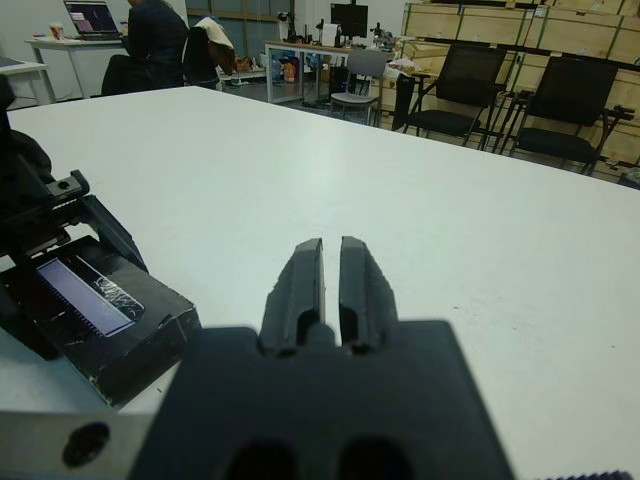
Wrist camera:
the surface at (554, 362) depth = 16.2 centimetres.
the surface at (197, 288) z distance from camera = 19.4 centimetres.
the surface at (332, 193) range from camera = 30.6 centimetres.
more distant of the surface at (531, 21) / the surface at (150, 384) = The surface at (531, 21).
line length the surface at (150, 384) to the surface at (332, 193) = 22.5 centimetres.
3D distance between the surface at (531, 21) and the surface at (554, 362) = 291.0 centimetres.
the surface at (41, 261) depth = 17.2 centimetres.
